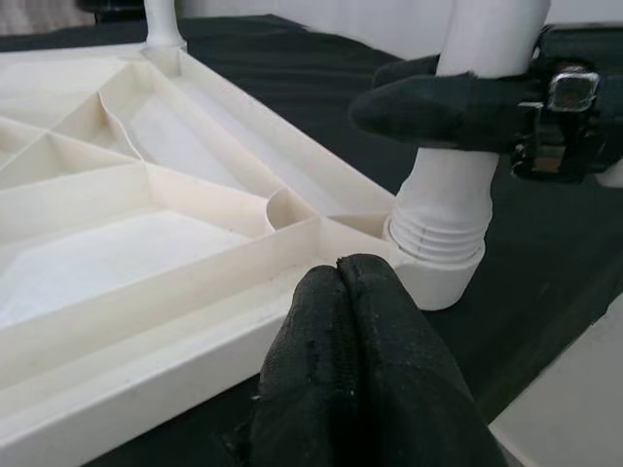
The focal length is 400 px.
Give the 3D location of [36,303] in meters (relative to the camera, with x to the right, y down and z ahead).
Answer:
(-0.141, 0.035, 0.205)

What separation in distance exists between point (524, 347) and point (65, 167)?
322 mm

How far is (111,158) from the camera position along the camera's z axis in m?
0.29

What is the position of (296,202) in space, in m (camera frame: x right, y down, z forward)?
(-0.008, -0.021, 0.247)

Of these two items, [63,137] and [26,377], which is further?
[63,137]

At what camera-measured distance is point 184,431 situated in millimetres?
162

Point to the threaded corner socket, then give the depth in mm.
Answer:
(437, 284), 216 mm

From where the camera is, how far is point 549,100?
0.14m

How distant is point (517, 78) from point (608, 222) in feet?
0.75

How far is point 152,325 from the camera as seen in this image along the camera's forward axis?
0.19 metres

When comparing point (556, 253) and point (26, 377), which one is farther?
point (556, 253)

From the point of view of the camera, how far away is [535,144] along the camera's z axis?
0.486ft

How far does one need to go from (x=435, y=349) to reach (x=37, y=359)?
0.565ft

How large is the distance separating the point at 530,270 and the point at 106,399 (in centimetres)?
24.7

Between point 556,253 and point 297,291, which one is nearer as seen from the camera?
point 297,291

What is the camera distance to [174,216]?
27.1 cm

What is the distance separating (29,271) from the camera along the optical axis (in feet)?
0.73

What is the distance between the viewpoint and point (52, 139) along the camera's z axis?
29.1cm
